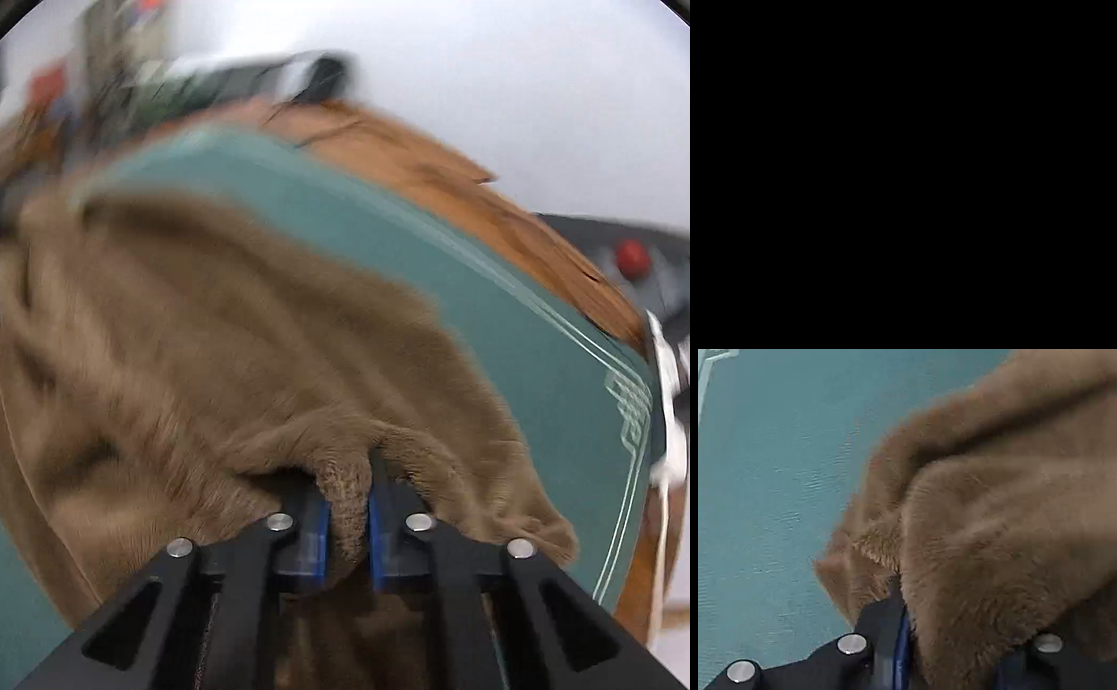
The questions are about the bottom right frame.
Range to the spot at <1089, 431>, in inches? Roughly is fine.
Approximately 7 in.

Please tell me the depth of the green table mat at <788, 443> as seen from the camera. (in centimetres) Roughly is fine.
Maybe 21 cm.

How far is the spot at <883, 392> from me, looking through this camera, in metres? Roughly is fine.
Around 0.23 m.

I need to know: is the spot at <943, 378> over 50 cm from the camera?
No

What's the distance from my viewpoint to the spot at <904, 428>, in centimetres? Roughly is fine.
About 16 cm.

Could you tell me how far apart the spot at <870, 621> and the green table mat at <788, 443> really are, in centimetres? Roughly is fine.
That's roughly 15 cm.

